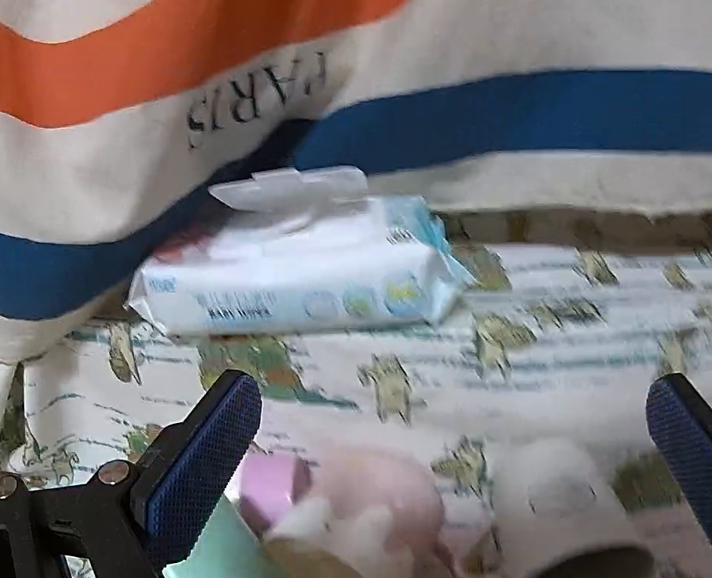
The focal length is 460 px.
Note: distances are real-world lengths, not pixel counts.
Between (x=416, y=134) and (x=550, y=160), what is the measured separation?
104mm

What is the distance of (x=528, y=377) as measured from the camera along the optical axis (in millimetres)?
279

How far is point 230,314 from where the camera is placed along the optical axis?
11.04 inches

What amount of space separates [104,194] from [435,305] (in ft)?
0.707

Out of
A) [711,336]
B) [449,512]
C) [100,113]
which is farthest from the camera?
[449,512]

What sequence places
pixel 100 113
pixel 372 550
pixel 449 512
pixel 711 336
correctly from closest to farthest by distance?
1. pixel 372 550
2. pixel 100 113
3. pixel 711 336
4. pixel 449 512

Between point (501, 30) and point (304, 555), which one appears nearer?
point (304, 555)

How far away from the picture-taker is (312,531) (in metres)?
0.211

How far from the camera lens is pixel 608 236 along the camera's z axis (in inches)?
15.45

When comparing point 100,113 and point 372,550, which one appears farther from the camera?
point 100,113

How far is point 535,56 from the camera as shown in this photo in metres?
0.273

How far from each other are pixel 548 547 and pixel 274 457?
0.187m

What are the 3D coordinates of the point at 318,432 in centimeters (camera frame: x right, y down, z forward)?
(-2.9, 10.2, 31.7)

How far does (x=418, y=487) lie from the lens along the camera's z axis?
10.00 inches

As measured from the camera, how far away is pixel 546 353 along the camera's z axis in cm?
27.5

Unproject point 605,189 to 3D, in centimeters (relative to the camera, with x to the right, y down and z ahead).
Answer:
(18.2, -7.2, 29.8)

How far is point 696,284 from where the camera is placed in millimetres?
311

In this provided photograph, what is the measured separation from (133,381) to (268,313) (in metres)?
0.142

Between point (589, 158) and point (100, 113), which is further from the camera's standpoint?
point (589, 158)

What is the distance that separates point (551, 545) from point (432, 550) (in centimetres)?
8.6

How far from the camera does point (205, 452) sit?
0.295ft

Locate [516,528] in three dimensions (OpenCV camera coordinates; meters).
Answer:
(0.082, 0.138, 0.223)
